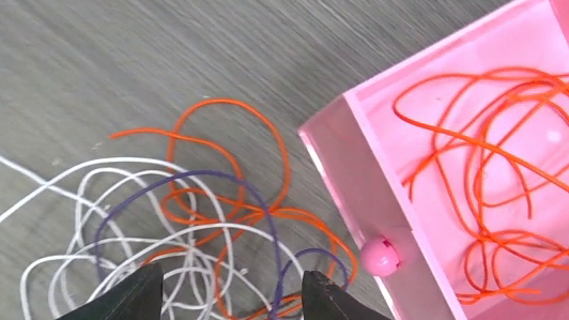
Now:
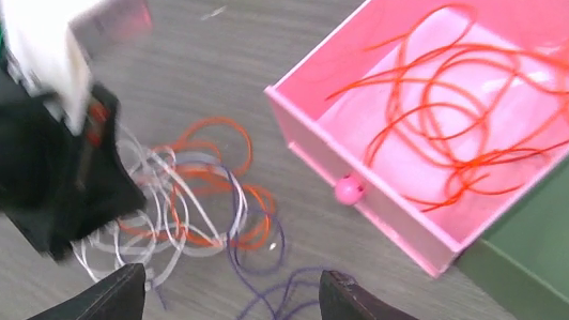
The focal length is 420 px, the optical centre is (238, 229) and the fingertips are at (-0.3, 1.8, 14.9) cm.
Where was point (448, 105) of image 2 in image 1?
[502, 152]
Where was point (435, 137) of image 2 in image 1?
[474, 192]
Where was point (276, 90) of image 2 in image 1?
[355, 95]
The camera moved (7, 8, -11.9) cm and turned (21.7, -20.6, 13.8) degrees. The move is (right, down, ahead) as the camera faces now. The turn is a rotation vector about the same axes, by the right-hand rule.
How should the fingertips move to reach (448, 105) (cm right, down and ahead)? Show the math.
Same point in image 1: (502, 152)
Lens distortion: small
With the camera's turn undone = (502, 152) rotated by (-21.7, 20.6, -13.8) degrees = (753, 210)
Shift in x = 753 - 448 = 305 px
Pixels from centre = 753 - 238 = 515 px
Depth = (focal length * move right - pixels from centre * move ahead) / shift = (420 * 7 - 515 * (-11.9)) / 305 = (2940 - (-6128.5)) / 305 = 9068.5 / 305 = 29.7 cm
Right of the camera ~ 15.1 cm
Down from the camera ~ -8.9 cm
From the fingertips = (right, down, depth) - fingertips = (15.1, -8.9, 29.7) - (-0.3, 1.8, 14.9) = (15.4, -10.7, 14.8) cm
Between the fingers? no
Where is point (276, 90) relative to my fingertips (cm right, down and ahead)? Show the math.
Same point in image 1: (355, 95)
Lens distortion: small
With the camera's turn undone = (355, 95) rotated by (-21.7, 20.6, -13.8) degrees = (508, 204)
Shift in x = 508 - 276 = 232 px
Pixels from centre = 508 - 238 = 270 px
Depth = (focal length * move right - pixels from centre * move ahead) / shift = (420 * 7 - 270 * (-11.9)) / 232 = (2940 - (-3213)) / 232 = 6153 / 232 = 26.5 cm
Right of the camera = (x - centre x) * depth / focal length = (276 - 238) * 26.5 / 420 = 2.4 cm
Down from the camera = (y - centre y) * depth / focal length = (90 - 229) * 26.5 / 420 = -8.8 cm
From the fingertips = (right, down, depth) - fingertips = (2.4, -8.8, 26.5) - (-0.3, 1.8, 14.9) = (2.7, -10.6, 11.6) cm
Between the fingers? no
